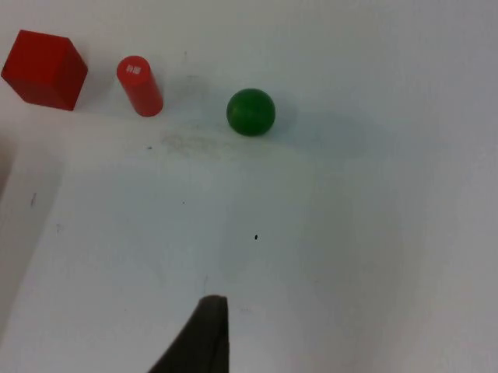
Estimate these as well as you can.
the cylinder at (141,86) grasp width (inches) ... 1.1
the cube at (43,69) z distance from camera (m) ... 0.416
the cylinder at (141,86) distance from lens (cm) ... 40.5
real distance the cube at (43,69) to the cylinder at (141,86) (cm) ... 8.9
